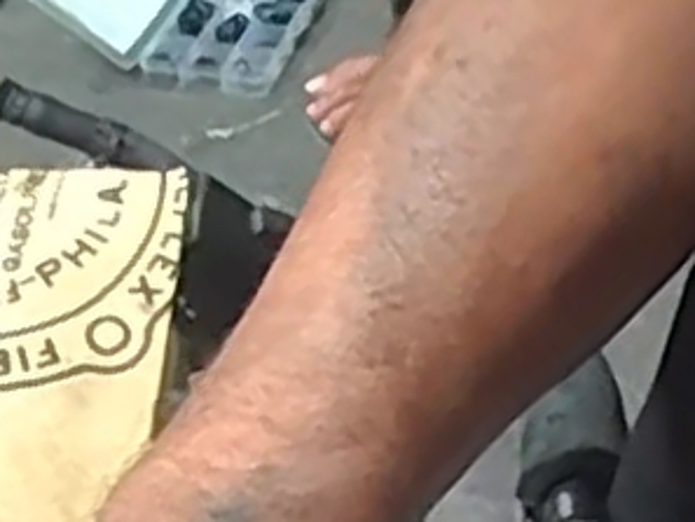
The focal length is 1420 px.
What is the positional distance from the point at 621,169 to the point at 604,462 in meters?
0.16

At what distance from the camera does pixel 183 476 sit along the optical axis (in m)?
0.29

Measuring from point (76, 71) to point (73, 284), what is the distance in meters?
0.68

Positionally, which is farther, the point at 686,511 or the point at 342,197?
the point at 686,511

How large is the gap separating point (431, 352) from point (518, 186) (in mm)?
40

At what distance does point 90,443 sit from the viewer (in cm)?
35.8

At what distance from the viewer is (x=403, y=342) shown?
0.29m

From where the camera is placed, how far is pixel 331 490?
0.940ft

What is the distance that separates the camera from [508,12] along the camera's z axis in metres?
0.31

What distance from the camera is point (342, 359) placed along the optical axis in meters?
0.29

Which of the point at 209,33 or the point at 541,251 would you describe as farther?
the point at 209,33

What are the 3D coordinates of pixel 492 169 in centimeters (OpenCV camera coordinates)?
(3.0, -1.9, 30.2)

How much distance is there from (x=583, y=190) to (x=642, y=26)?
0.04 metres

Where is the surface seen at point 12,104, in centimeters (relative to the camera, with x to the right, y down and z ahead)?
(-14.2, -6.7, 59.7)

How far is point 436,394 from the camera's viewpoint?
0.968 ft

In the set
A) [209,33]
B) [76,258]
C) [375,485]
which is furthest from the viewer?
[209,33]

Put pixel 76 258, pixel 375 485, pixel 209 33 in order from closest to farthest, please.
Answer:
pixel 375 485, pixel 76 258, pixel 209 33

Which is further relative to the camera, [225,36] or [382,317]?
[225,36]

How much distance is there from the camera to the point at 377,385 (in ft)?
0.95

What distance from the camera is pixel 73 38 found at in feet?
3.43

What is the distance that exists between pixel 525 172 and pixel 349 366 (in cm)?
5.6

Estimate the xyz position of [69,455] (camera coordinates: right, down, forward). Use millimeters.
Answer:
(-69, 48, 355)

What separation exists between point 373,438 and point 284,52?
744 mm
